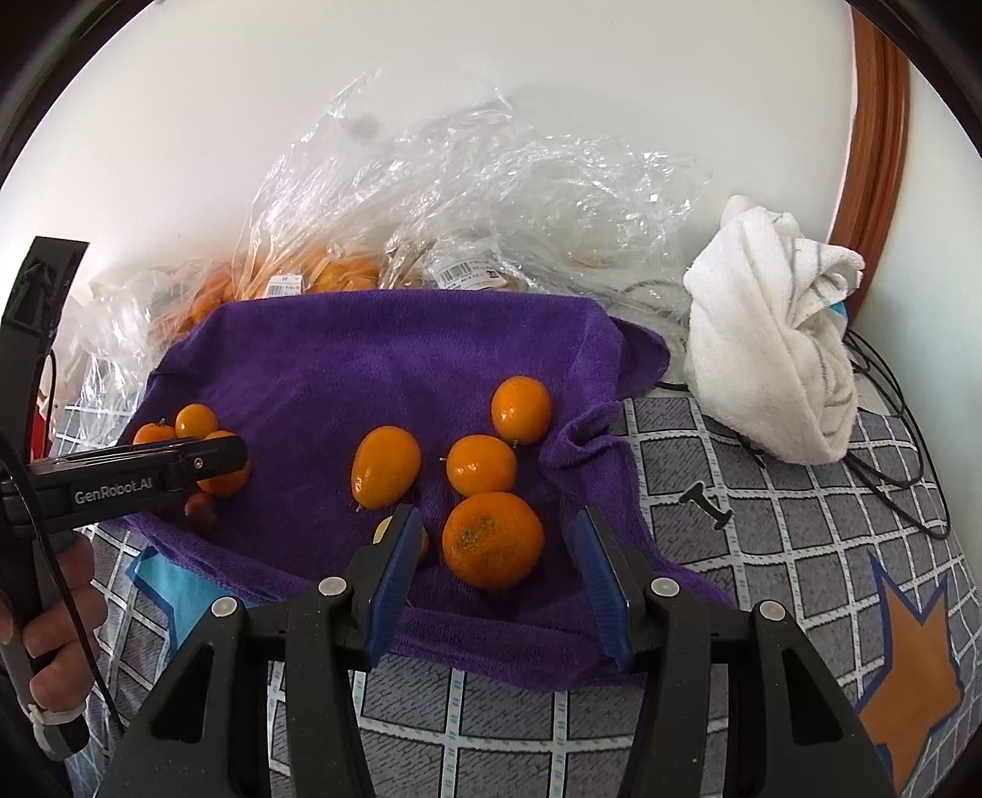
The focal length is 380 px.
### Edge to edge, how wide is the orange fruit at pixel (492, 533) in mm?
Somewhere near 41 mm.

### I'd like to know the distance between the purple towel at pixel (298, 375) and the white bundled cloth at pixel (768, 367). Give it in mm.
approx 303 mm

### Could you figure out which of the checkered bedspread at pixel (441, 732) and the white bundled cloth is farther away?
The white bundled cloth is farther.

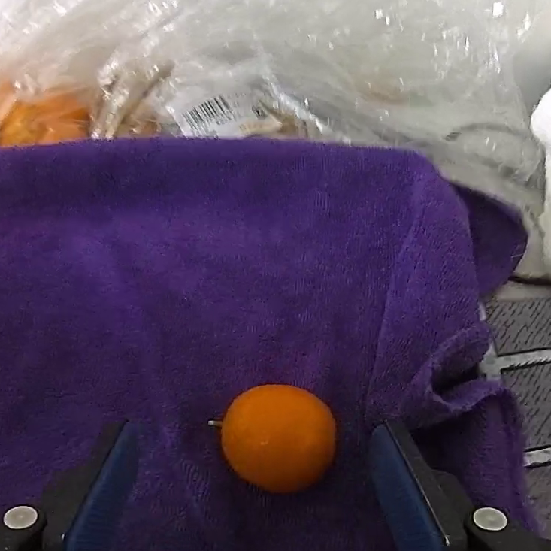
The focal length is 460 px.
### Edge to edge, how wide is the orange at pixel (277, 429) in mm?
Somewhere near 32 mm.

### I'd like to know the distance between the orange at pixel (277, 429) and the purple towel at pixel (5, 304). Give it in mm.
approx 136 mm

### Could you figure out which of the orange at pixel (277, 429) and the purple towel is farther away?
The purple towel is farther.

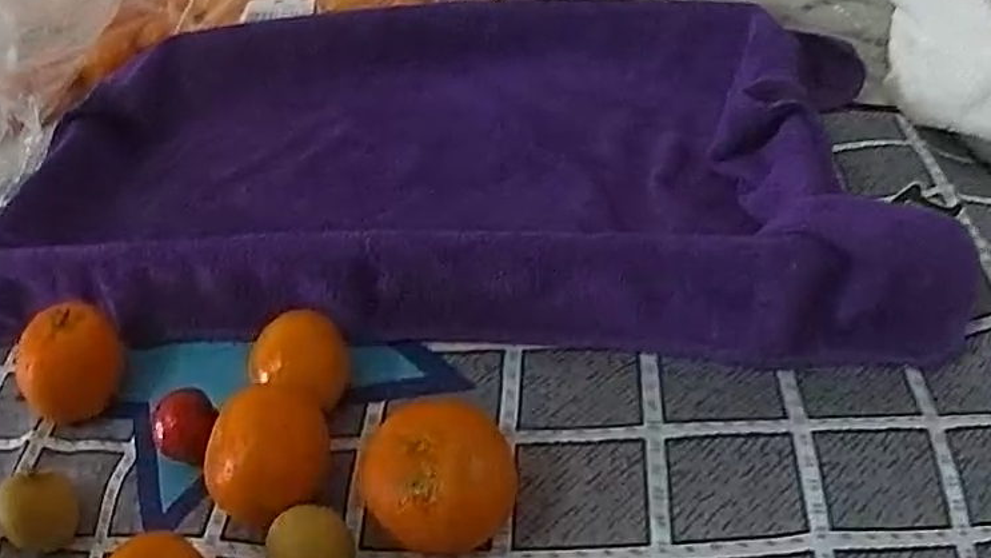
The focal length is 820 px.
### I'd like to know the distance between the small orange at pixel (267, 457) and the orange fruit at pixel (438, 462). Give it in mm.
approx 47 mm

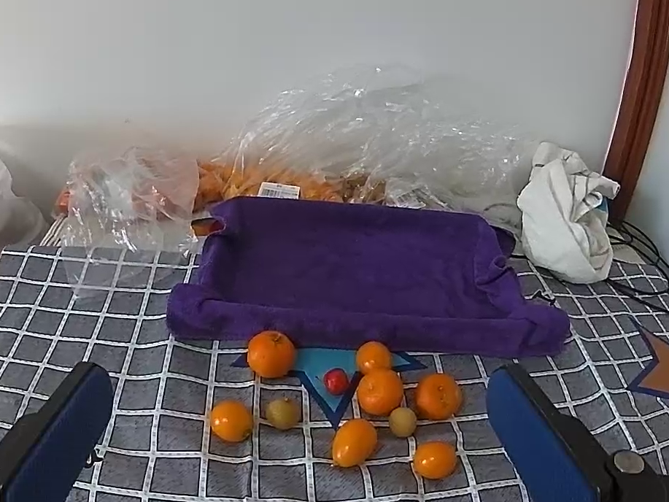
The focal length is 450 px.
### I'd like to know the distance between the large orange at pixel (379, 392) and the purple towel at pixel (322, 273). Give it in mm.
approx 188 mm

